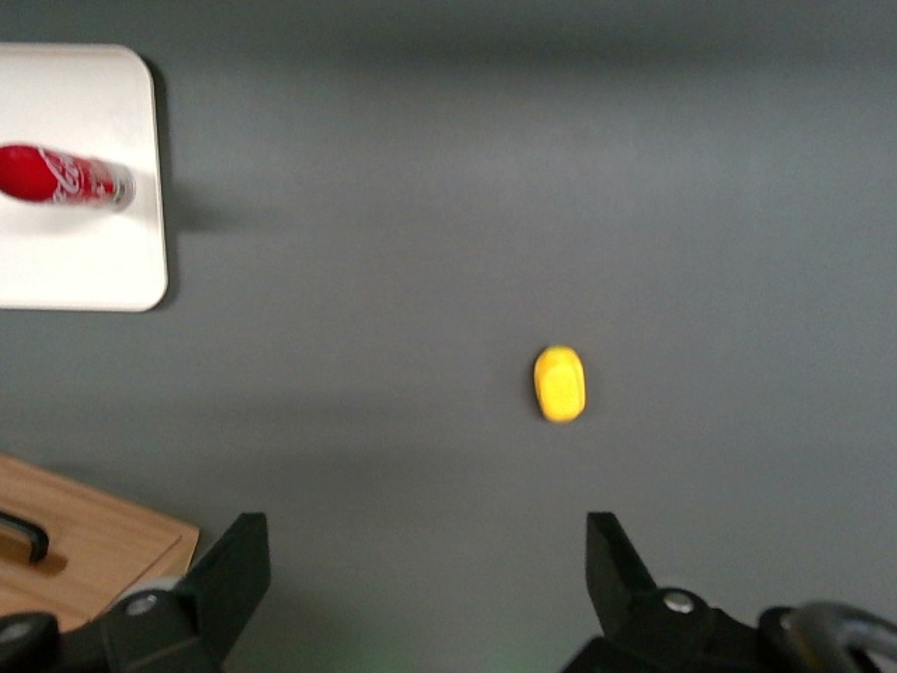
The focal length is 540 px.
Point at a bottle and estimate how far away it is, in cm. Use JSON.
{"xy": [63, 174], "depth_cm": 46.8}
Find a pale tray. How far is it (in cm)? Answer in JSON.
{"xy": [84, 268], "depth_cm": 57.9}
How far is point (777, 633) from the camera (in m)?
0.090
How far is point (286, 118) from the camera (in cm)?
55.1
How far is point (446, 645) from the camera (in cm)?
65.3
